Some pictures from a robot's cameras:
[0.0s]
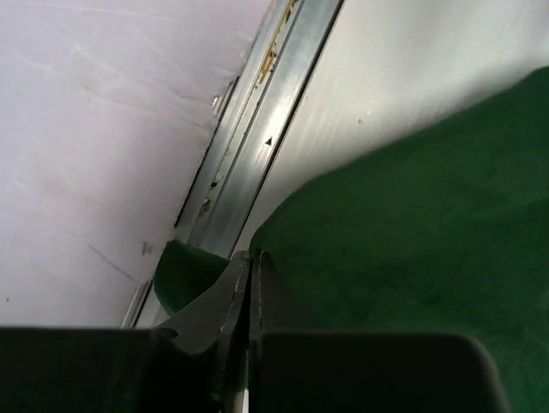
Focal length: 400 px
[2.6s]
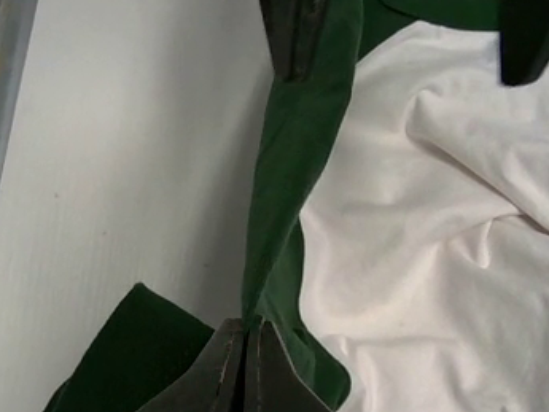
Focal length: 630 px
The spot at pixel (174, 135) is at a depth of 0.393 m.
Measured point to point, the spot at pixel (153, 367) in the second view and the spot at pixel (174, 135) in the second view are 0.273 m apart.
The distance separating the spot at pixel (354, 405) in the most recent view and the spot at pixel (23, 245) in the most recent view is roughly 0.218 m.
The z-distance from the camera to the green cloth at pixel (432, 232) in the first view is 0.217 m.
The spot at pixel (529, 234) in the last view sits 0.348 m from the camera.
